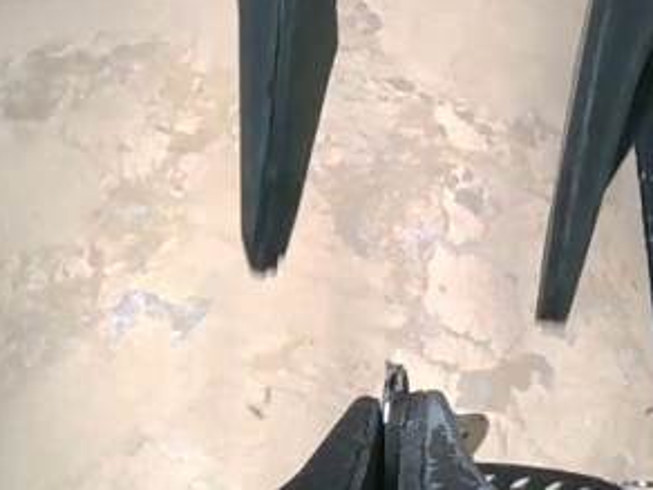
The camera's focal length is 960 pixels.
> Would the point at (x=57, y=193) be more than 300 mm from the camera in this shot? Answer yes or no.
yes
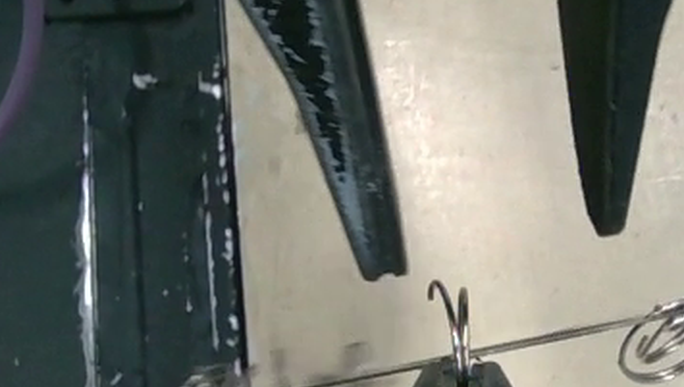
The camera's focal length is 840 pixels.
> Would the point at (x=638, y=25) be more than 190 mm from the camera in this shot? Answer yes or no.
no
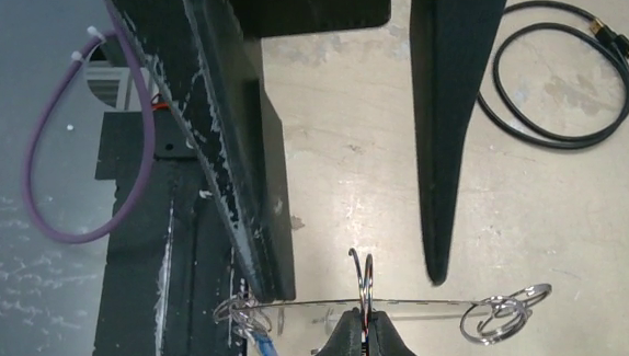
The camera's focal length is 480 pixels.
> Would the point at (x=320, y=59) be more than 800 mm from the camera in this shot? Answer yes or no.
no
